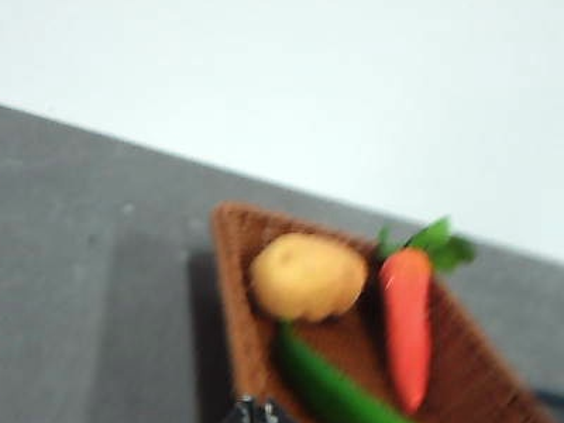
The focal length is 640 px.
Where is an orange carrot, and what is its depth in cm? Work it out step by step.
Pixel: (406, 272)
Edges: (385, 329), (429, 329)
Span in the image = 429 - 385 = 44 px
Physical span: about 3.1 cm
Distance from the camera = focal length * physical span / span in the image = 640 * 3.1 / 44 = 45.1 cm
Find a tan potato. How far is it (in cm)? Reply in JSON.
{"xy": [309, 277], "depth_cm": 44.3}
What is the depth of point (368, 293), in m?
0.53
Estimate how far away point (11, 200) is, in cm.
50.3
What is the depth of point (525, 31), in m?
0.76
